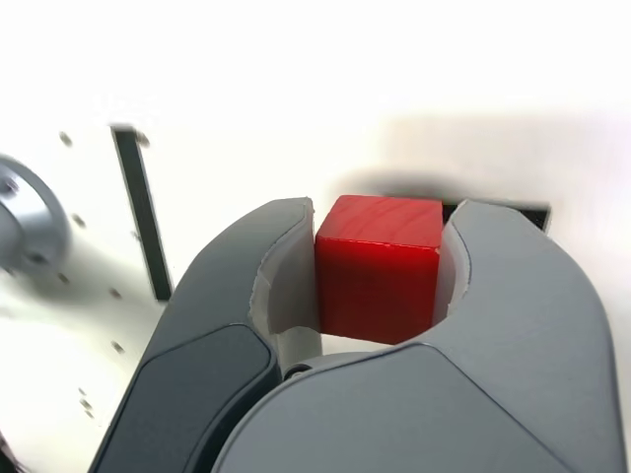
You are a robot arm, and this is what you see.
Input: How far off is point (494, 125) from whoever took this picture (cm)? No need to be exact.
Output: 22 cm.
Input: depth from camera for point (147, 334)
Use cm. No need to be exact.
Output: 35 cm.
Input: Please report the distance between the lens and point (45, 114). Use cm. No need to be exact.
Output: 27 cm.
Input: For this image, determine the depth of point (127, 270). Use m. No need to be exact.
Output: 0.32 m.
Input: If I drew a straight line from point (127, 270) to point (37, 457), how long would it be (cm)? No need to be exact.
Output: 39 cm.
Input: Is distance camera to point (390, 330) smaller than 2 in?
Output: No.
